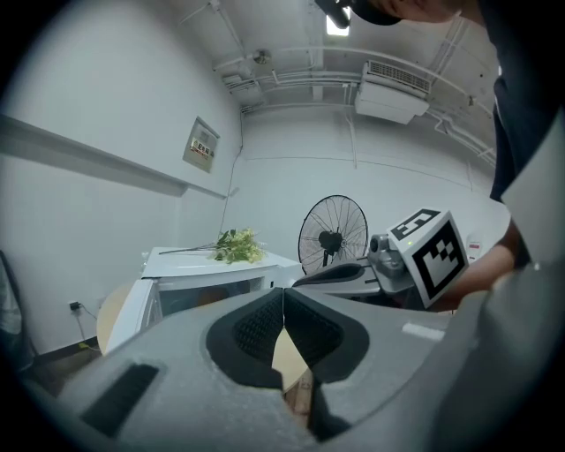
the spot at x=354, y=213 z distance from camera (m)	1.13
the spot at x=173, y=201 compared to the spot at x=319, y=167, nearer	spot at x=173, y=201
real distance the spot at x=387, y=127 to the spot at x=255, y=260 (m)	2.81
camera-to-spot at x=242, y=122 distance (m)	2.01
